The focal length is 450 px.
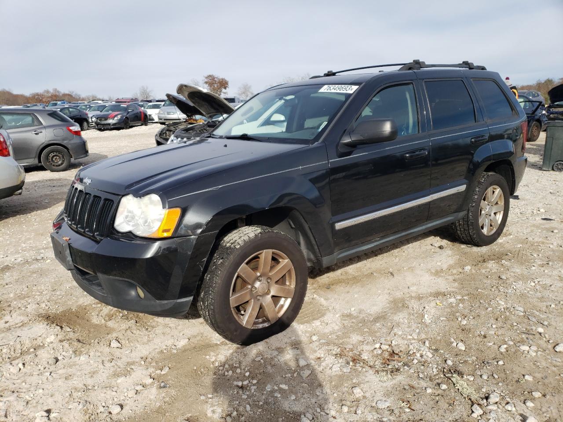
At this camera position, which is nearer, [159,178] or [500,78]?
[159,178]

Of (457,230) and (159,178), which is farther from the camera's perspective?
(457,230)

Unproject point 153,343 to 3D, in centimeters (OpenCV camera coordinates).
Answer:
(-92, 95, 325)

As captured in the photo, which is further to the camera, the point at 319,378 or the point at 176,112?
the point at 176,112

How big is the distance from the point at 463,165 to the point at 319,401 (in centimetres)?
276

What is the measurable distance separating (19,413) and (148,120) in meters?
25.6

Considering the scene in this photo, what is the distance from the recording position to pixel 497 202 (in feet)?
15.9

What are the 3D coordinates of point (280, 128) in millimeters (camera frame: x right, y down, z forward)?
(-9, -700, 3838)

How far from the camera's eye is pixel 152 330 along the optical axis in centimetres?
341

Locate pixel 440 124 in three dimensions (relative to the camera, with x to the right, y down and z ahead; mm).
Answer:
(1463, -799, 4160)

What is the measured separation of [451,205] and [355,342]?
1894mm

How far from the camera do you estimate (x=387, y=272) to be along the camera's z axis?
172 inches

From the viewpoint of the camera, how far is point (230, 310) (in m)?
2.94

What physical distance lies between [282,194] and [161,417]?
5.03ft

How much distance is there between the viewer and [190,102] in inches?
335

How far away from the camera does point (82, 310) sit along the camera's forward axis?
12.3 feet

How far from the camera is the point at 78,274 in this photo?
316 cm

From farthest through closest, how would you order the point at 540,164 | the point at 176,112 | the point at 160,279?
the point at 176,112, the point at 540,164, the point at 160,279

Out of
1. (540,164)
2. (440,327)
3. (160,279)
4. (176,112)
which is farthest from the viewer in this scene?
(176,112)

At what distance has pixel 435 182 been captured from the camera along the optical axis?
4090 mm

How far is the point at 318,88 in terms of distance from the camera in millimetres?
4004

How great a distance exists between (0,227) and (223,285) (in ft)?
16.2

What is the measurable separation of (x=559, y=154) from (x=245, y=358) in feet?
29.6
